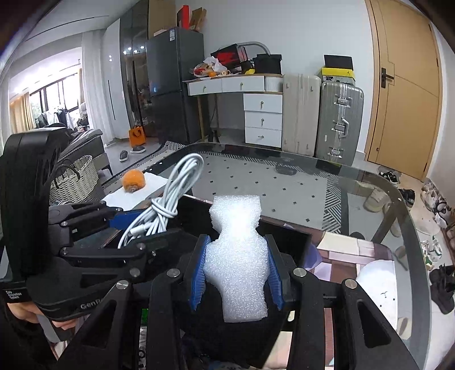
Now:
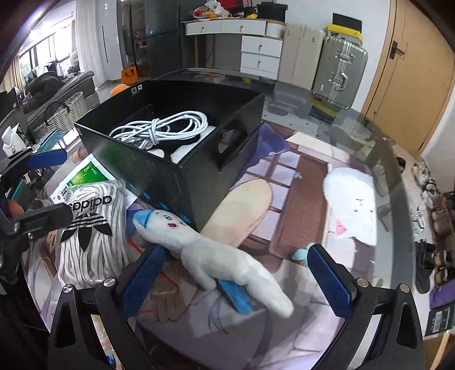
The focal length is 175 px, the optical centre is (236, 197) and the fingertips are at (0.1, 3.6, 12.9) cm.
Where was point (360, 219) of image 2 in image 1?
[385, 312]
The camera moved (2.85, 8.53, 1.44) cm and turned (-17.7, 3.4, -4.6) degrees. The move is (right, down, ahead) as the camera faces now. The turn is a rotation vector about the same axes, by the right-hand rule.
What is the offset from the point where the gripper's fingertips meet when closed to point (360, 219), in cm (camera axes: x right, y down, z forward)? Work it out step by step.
In image 1: (385, 312)
Lens distortion: too large to triangulate
Depth ≈ 15.3 cm
Right of the camera ≈ 13.5 cm
Down from the camera ≈ 2.3 cm
From the fingertips = (right, down, depth) - fingertips = (13.5, 2.3, 15.3) - (0.1, 3.6, 12.9) = (13.4, -1.3, 2.4) cm
If I closed now, would that point be between the fingertips? no
